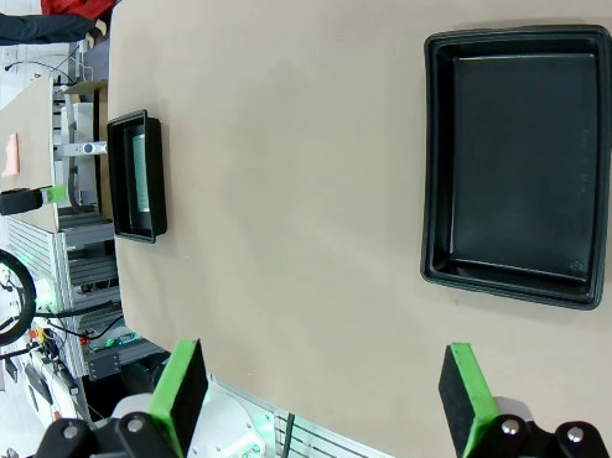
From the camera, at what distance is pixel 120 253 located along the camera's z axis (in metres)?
0.75

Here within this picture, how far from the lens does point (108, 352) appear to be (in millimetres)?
1730

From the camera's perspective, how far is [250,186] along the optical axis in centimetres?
49.5

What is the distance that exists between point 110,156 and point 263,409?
0.51 metres

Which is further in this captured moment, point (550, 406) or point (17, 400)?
point (17, 400)

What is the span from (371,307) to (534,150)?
0.21 meters

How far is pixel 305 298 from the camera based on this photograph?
1.524 feet

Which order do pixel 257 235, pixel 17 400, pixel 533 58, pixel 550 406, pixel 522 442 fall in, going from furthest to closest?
pixel 17 400 > pixel 257 235 > pixel 550 406 > pixel 533 58 > pixel 522 442

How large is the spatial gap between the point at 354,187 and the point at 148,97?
393 millimetres

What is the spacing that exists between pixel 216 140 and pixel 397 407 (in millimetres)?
367

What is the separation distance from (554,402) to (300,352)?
275 millimetres

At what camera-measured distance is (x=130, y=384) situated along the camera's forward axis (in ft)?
7.22

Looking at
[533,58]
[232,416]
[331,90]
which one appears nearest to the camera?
[533,58]

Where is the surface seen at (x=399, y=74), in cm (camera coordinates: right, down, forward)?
(8.0, -13.2, 35.8)

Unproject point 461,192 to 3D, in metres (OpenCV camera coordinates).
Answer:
(0.123, -0.029, 0.335)

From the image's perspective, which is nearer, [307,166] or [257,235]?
[307,166]

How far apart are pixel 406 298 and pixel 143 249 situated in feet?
1.53

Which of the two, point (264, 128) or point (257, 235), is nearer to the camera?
point (264, 128)

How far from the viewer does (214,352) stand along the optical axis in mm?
591

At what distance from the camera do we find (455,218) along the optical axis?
34.1 centimetres

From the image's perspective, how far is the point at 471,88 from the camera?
316mm

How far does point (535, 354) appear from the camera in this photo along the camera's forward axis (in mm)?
310

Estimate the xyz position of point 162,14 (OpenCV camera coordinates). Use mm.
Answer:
(-213, -317, 578)
